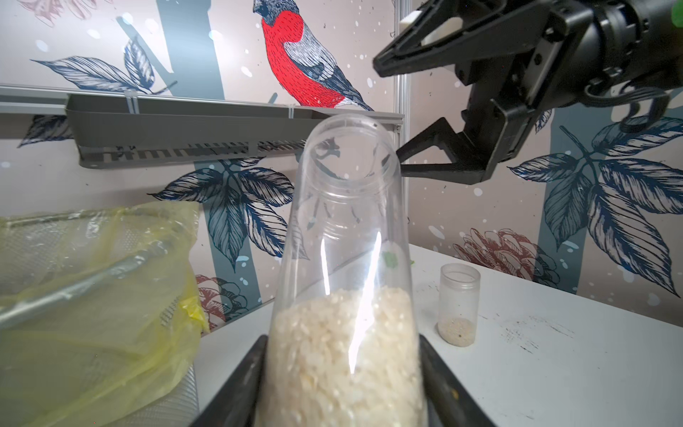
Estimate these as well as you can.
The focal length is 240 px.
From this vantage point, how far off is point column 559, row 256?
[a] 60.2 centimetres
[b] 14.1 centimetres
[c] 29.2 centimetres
[a] 60.2 centimetres
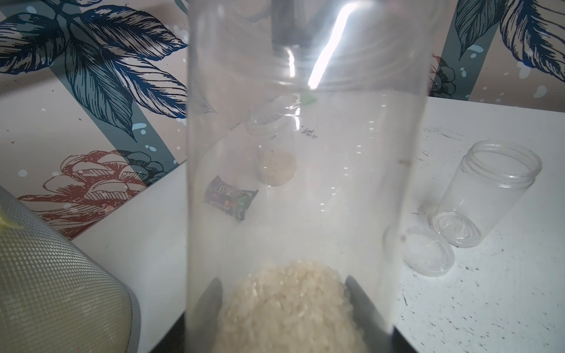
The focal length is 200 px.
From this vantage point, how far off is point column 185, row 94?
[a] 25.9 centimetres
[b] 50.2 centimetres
[b] 50.2 centimetres
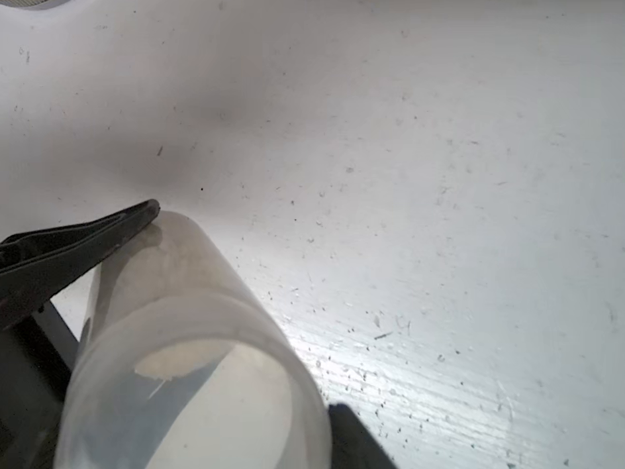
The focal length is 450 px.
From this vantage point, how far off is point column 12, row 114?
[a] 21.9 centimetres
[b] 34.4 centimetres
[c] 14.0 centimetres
[b] 34.4 centimetres
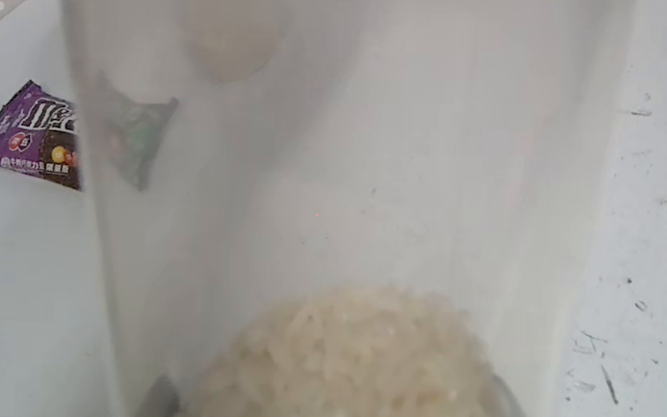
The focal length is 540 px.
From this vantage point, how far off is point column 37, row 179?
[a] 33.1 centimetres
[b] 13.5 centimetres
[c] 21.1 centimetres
[a] 33.1 centimetres
